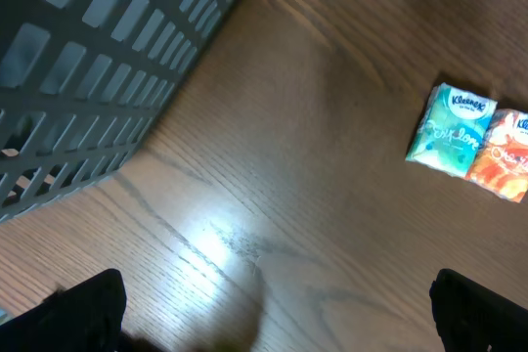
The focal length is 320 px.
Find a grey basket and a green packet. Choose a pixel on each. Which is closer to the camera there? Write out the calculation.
Grey basket: at (75, 64), depth ≈ 15.2 cm
Green packet: at (447, 142), depth ≈ 28.4 cm
Depths: 15.2 < 28.4
Answer: grey basket
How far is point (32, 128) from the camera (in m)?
0.16
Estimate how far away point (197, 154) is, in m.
0.33
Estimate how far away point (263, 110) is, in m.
0.32
